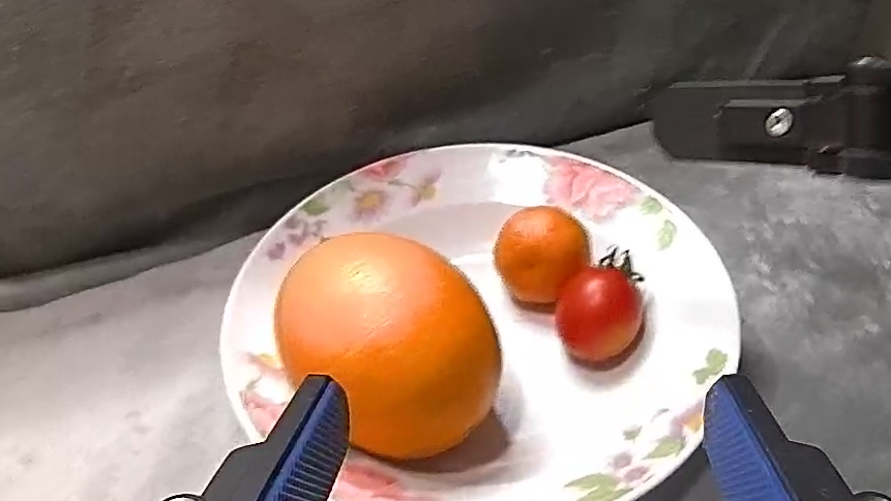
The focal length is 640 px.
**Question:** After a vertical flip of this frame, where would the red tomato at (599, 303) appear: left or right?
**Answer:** Right.

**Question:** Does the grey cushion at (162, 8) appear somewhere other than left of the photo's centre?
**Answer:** No.

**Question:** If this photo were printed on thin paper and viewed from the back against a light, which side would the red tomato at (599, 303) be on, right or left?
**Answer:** Left.

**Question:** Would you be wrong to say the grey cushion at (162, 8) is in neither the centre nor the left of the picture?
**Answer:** Yes.

